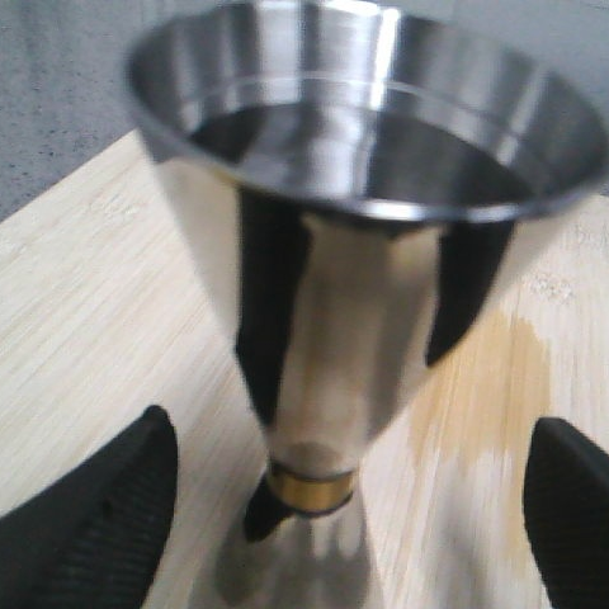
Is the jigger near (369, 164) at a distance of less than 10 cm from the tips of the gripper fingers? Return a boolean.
true
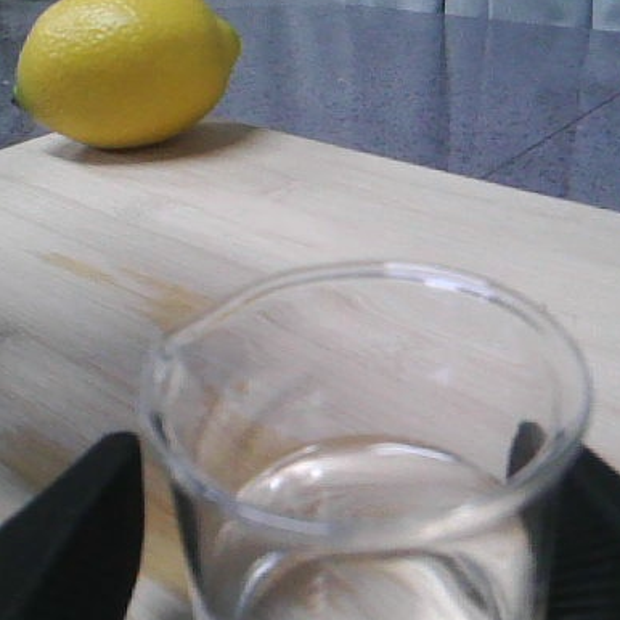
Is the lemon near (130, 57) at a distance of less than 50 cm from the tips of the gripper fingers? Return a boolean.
true
